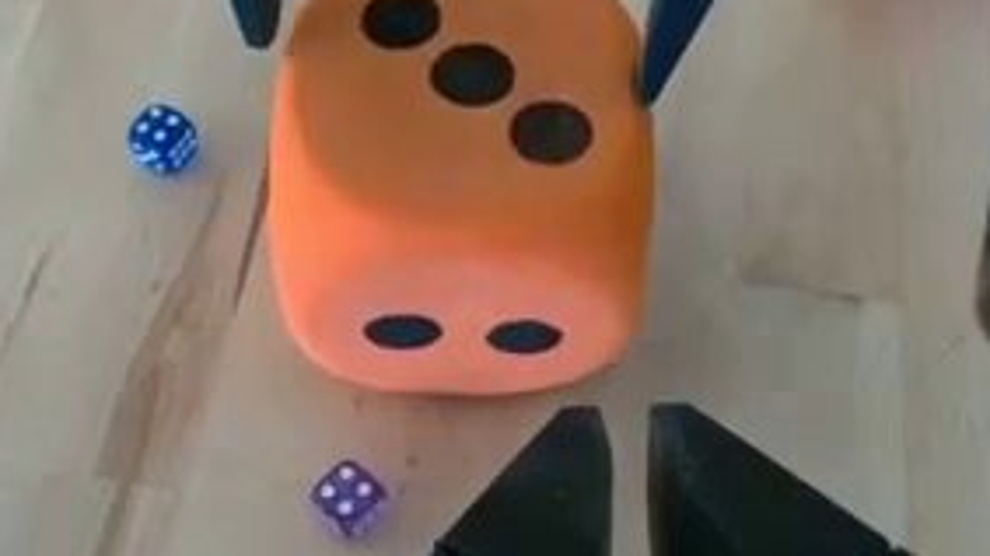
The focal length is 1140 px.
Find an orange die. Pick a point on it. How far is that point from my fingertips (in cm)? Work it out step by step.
Where the fingertips would meet: pixel (632, 446), depth: about 11.0 cm
Orange die: pixel (446, 208), depth: about 22.2 cm
Ahead = object depth - fingertip depth = 22.2 - 11.0 = 11.2 cm
Right of the fingertips: about -2.6 cm
Down from the fingertips: about -2.7 cm
Straight-line distance = sqrt(ahead^2 + right^2 + down^2) = sqrt(11.2^2 + (-2.6)^2 + (-2.7)^2) = 11.8 cm
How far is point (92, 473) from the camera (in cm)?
27.7
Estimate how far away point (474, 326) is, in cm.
24.3
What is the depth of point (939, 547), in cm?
27.2
